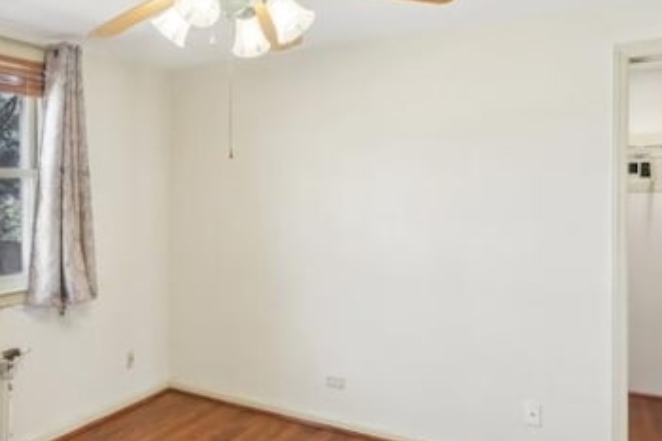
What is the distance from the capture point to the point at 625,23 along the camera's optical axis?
112 inches

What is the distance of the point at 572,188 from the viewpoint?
2.97 metres

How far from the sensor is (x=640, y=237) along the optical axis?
431cm

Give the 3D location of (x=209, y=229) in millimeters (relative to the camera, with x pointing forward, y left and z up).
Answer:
(3876, 875, -65)

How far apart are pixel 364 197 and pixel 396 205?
0.65 ft

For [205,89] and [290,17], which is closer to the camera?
[290,17]

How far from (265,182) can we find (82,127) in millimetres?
1220

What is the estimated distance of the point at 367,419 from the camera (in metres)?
3.46

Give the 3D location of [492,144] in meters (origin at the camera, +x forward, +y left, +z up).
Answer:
(3.11, -0.82, 0.40)

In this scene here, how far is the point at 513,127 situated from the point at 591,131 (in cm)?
34

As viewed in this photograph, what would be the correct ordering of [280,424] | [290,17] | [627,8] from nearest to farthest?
1. [290,17]
2. [627,8]
3. [280,424]

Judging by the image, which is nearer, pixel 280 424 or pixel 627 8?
pixel 627 8

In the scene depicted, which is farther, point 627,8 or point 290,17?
point 627,8

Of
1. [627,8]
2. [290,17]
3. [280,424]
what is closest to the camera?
[290,17]

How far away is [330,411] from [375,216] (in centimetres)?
125

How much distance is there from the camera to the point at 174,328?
13.3 ft

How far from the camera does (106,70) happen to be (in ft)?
11.0

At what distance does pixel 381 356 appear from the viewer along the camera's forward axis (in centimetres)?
341

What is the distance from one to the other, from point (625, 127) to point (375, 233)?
4.35 ft

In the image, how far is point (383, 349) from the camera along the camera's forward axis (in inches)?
134

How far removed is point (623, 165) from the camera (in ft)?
9.46

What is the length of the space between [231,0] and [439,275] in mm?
2031

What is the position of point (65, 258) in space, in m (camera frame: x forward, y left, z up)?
(2.91, 1.47, -0.21)
